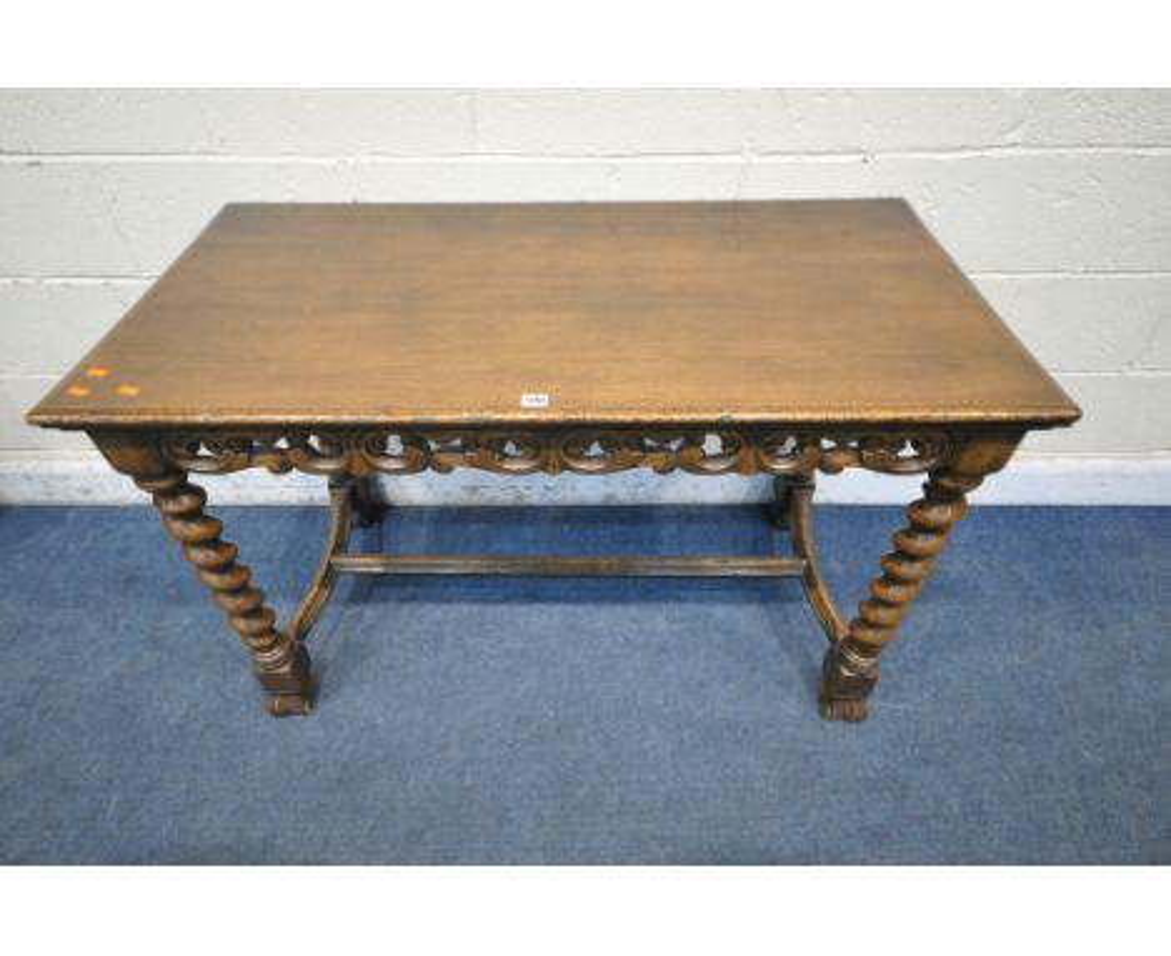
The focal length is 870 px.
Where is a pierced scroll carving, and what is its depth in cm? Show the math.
Pixel: (559, 451)
Edges: (161, 451), (942, 451)
Size in pixels = 942 - 161 = 781 px
True size ≈ 105.8 cm
Depth = focal length · true size / size in pixels = 870 · 105.8 / 781 = 117.9 cm
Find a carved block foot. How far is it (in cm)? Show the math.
Pixel: (291, 686)
Edges: (281, 714), (304, 646)
Size in pixels = √((304 - 281)² + (714 - 646)²) = 72 px
True size ≈ 13.4 cm
Depth = focal length · true size / size in pixels = 870 · 13.4 / 72 = 161.9 cm
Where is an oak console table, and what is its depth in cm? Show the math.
Pixel: (561, 381)
Edges: (28, 419), (1049, 381)
Size in pixels = √((1049 - 28)² + (419 - 381)²) = 1022 px
True size ≈ 142.4 cm
Depth = focal length · true size / size in pixels = 870 · 142.4 / 1022 = 121.2 cm
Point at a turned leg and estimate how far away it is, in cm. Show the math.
Pixel: (216, 569)
Edges: (126, 434), (309, 709)
Size in pixels = √((309 - 126)² + (709 - 434)²) = 330 px
True size ≈ 52.7 cm
Depth = focal length · true size / size in pixels = 870 · 52.7 / 330 = 138.9 cm
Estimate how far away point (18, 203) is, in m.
1.65
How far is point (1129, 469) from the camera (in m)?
2.01
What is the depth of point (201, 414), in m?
1.11
